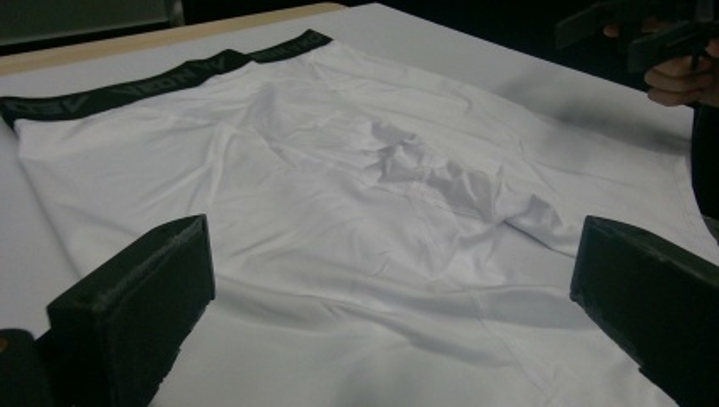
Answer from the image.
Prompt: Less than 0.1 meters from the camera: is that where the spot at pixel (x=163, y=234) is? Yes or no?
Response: yes

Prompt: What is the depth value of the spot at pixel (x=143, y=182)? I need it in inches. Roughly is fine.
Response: 9 inches

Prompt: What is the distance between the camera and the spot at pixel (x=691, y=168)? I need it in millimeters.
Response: 345 millimeters

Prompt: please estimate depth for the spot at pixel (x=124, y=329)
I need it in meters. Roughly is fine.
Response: 0.06 meters

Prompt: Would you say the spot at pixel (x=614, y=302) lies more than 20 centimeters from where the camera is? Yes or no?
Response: no

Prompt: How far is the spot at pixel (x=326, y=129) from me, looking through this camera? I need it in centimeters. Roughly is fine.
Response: 31 centimeters

